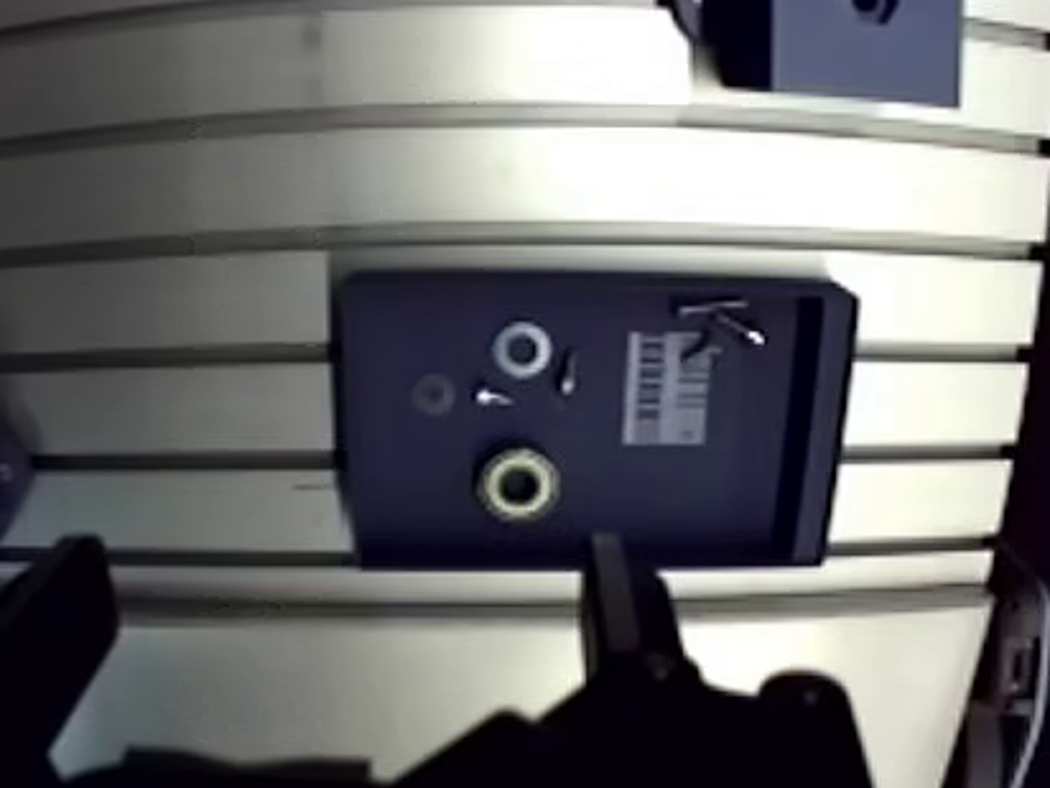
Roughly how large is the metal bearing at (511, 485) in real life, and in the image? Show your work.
True span ≈ 3.5 cm
Endpoints: (477, 485), (559, 485)
Span in pixels = 559 − 477 = 82 px
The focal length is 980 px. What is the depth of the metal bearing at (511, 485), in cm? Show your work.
Depth = focal length × true span / span in pixels = 980 × 3.5 / 82 = 41.8 cm
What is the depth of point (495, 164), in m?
0.387
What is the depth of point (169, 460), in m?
0.436
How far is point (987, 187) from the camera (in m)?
0.392
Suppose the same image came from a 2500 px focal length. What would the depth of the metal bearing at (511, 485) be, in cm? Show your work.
Depth = focal length × true span / span in pixels = 2500 × 3.5 / 82 = 106.7 cm
